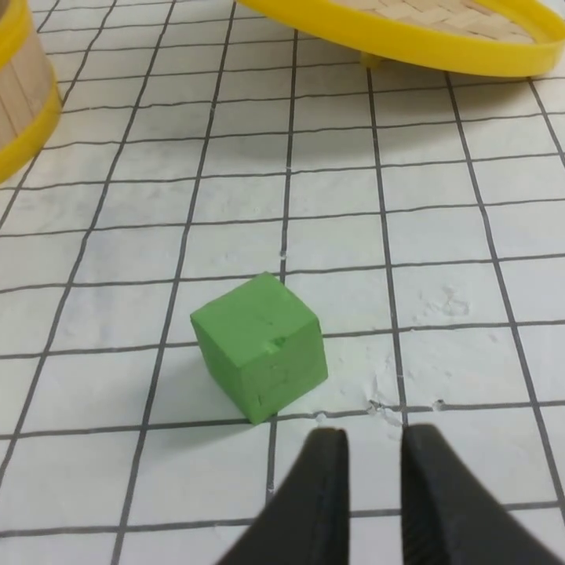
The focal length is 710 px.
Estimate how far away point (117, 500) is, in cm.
23.3
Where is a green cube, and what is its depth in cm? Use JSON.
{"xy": [256, 326], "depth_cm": 23.6}
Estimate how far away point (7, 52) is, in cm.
35.5
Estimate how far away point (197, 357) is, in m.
0.27
